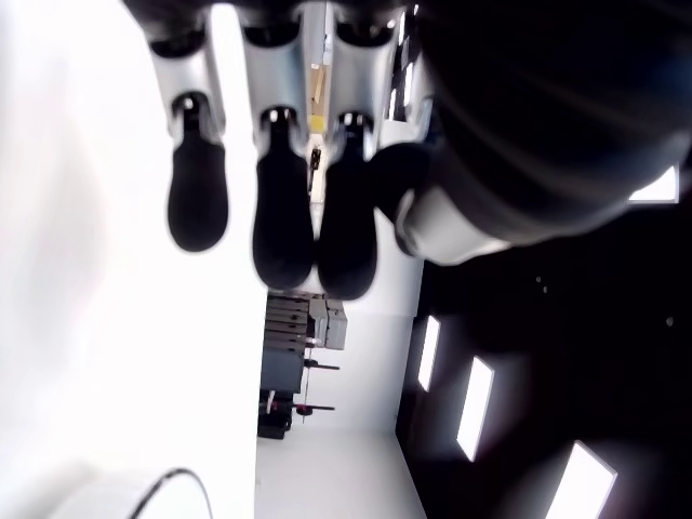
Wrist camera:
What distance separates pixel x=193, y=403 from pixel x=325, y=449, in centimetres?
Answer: 399.2 centimetres.
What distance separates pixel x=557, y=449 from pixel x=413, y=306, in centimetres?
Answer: 214.9 centimetres.
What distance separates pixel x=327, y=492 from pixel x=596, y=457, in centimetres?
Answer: 246.1 centimetres.
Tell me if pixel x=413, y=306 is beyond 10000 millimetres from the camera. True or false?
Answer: False.
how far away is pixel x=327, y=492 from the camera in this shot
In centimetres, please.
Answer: 353.9 centimetres.
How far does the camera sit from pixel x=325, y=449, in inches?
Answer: 154.1 inches.
